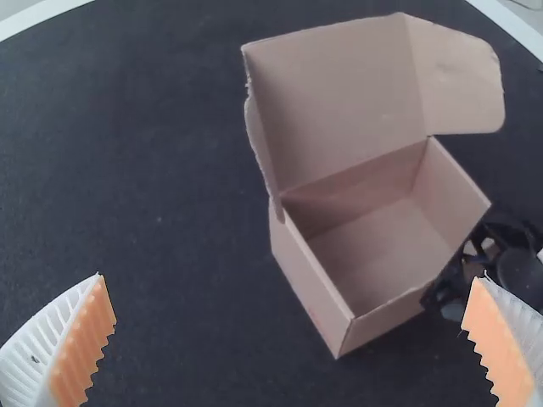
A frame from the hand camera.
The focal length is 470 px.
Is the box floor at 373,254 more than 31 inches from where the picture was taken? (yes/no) no
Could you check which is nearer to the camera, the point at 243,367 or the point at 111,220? point at 243,367
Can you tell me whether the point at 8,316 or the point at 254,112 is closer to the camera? point at 254,112
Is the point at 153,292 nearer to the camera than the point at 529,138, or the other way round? point at 153,292
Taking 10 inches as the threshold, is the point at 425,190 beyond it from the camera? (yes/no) yes
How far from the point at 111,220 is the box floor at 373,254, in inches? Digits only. 10.9
